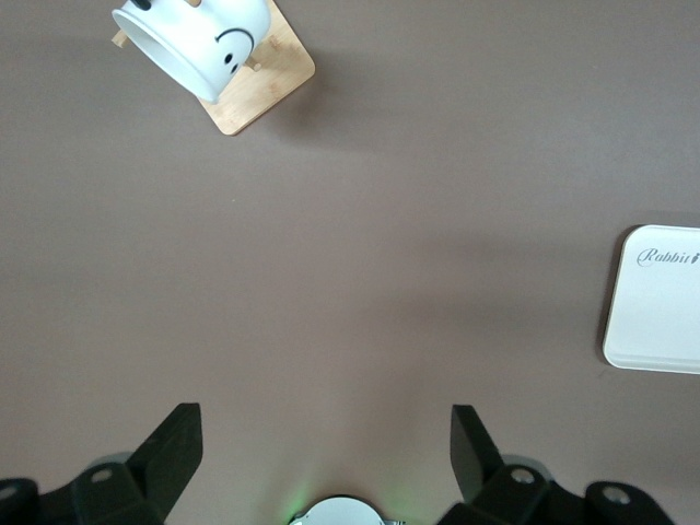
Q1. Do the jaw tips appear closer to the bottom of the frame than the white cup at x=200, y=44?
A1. yes

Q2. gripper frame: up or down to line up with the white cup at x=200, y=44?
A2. up

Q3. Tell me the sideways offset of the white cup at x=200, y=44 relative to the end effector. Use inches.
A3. 4.1 left

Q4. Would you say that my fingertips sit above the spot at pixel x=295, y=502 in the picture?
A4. yes

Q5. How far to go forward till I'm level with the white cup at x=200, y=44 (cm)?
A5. 16.8

